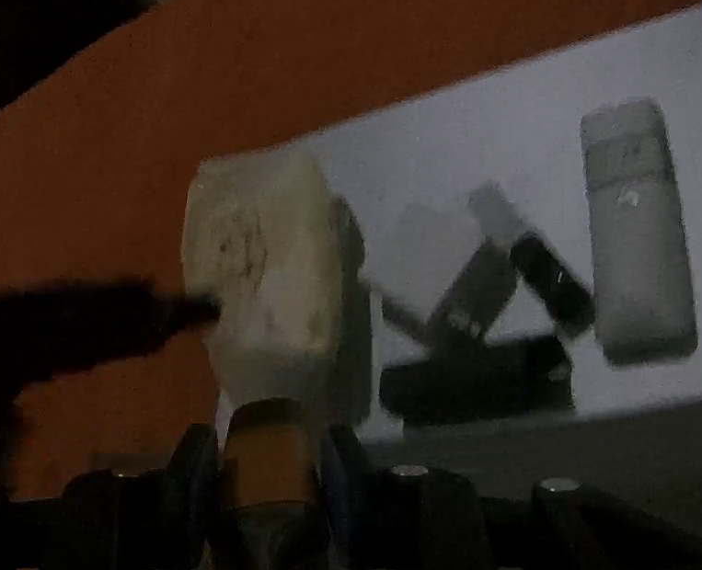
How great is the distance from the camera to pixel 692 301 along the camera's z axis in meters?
0.298

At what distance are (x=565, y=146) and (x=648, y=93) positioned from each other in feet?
0.193

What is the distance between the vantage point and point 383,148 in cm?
46.3

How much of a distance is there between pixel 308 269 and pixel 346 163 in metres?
0.131

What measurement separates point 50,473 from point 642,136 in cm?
63.3

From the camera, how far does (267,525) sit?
10.8cm

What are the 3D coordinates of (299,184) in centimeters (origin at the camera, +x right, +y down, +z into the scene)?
(-3.0, -5.9, 39.8)

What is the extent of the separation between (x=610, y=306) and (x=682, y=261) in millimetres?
42

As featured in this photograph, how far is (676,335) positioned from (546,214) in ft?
0.349

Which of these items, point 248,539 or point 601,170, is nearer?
point 248,539

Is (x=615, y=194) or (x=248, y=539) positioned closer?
(x=248, y=539)

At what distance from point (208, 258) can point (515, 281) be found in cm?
17.6

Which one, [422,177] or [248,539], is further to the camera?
[422,177]

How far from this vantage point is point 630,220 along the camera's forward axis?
320mm

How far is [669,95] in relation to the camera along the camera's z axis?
345 mm

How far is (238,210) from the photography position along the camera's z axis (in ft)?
1.325

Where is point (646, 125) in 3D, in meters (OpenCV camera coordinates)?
(0.156, -0.083, 0.331)

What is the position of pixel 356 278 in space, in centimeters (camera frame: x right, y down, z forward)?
(0.3, -0.4, 42.5)

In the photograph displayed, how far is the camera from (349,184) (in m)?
0.468

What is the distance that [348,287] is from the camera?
0.425m

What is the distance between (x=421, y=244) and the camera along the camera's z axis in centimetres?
37.8
